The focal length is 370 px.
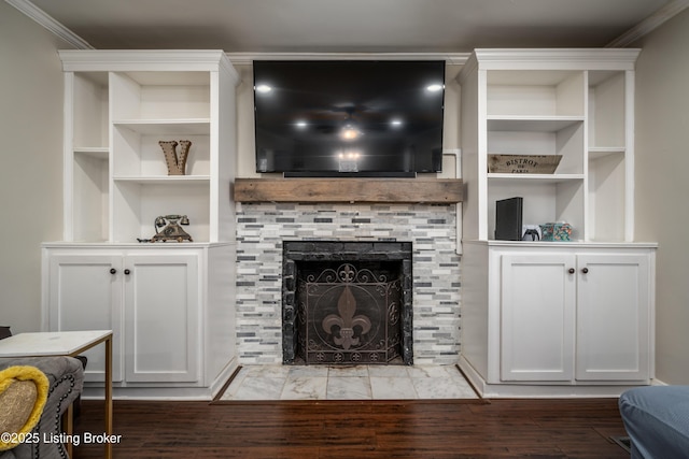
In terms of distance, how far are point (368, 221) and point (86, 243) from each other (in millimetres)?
1853

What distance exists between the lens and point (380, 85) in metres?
2.64

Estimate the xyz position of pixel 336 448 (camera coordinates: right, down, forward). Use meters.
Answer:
(-0.04, 1.07, 1.80)

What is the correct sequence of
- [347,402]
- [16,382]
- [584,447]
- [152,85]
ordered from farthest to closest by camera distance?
[152,85]
[347,402]
[584,447]
[16,382]

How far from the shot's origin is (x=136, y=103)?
2688mm

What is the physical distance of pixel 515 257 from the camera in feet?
7.48

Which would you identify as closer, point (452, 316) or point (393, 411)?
point (393, 411)

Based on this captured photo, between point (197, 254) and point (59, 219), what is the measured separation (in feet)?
3.21

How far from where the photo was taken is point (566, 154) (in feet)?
8.59

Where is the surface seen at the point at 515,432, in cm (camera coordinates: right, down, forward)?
(90, 107, 196)

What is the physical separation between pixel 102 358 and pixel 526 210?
3.03 m

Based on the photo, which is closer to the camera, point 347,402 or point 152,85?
point 347,402

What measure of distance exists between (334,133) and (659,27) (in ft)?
6.94

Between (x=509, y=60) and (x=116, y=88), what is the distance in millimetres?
2591

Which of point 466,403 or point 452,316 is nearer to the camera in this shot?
point 466,403

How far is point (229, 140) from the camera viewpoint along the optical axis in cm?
266

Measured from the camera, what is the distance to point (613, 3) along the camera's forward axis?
7.04 ft

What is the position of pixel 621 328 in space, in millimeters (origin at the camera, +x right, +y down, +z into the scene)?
(1711, 611, 2293)

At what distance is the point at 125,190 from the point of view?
8.41ft

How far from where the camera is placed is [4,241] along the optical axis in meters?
2.02

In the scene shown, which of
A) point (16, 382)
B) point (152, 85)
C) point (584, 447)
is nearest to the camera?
point (16, 382)

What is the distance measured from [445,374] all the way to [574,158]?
1.75 meters

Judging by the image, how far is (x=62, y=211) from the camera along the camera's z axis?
2.42 m
